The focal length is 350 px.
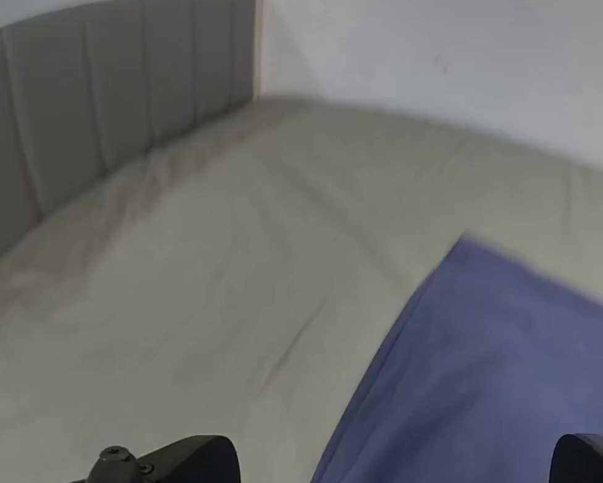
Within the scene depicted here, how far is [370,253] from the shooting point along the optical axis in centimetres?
43.8

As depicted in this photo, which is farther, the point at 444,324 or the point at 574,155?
the point at 574,155

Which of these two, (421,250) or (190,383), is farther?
(421,250)

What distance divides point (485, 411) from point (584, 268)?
325mm

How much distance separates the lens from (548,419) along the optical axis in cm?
23.2

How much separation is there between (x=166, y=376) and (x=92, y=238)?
304 mm

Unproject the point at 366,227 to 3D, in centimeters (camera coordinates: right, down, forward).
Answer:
(9.0, -2.0, 48.5)

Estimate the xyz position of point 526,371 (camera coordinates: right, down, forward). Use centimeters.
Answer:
(21.9, 12.9, 27.9)

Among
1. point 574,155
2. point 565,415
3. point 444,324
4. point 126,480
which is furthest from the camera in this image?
point 574,155

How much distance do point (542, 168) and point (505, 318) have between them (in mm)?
583

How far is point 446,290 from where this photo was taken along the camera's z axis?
0.38 meters

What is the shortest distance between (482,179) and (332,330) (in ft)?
1.59

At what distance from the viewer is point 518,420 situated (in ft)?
0.78

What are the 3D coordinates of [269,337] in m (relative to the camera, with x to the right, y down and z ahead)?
(-0.034, 0.094, 0.341)

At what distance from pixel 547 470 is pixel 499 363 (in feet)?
0.40

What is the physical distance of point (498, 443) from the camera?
22.6 centimetres

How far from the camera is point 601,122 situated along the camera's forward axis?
741 millimetres

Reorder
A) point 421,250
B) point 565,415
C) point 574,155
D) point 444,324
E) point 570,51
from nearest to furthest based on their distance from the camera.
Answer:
point 565,415 < point 444,324 < point 421,250 < point 570,51 < point 574,155

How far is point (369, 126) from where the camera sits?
861 mm

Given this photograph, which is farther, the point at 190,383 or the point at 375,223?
the point at 375,223

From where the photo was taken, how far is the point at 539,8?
672mm

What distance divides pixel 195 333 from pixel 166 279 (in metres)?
0.10

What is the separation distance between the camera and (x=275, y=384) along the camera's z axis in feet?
0.98
